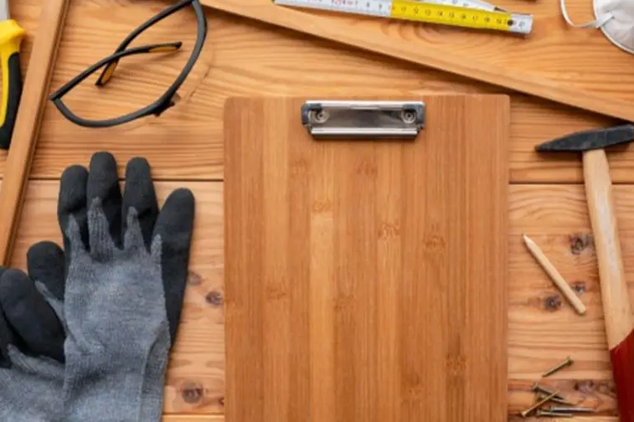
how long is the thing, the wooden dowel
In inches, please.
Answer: roughly 3.4 inches
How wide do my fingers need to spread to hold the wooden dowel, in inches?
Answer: roughly 0.3 inches
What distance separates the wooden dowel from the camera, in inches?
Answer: roughly 35.1 inches
